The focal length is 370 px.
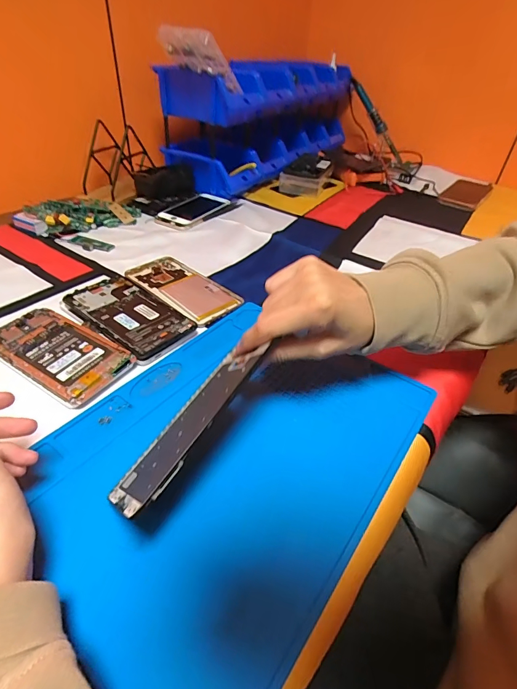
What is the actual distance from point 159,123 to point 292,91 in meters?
0.272

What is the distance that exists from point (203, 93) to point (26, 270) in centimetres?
40.5

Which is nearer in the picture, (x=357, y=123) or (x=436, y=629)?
(x=436, y=629)

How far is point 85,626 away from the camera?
204 millimetres

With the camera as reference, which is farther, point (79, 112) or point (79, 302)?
point (79, 112)

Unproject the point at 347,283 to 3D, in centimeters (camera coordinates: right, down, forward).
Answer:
(6.7, -4.6, 28.3)

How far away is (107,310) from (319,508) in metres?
0.292

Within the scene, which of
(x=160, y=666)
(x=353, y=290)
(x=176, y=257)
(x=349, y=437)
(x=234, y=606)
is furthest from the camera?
(x=176, y=257)

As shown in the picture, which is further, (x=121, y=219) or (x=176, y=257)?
(x=121, y=219)

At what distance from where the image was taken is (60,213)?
0.563m

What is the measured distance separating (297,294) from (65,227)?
0.470m

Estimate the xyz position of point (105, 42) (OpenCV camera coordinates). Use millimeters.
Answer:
(-261, -515, 639)

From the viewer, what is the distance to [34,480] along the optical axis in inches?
10.43

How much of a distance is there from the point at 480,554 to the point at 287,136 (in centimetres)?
80.4

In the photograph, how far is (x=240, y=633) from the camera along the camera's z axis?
214 millimetres

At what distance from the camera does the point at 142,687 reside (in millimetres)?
189

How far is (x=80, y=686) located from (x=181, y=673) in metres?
0.063

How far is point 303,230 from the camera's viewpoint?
62.3 cm

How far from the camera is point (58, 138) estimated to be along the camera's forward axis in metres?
0.756

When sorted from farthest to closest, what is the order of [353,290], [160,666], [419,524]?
[419,524]
[353,290]
[160,666]

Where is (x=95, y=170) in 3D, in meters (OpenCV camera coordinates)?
(-0.302, -0.324, 0.696)

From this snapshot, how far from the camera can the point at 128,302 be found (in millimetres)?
420

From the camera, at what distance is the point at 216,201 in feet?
2.286
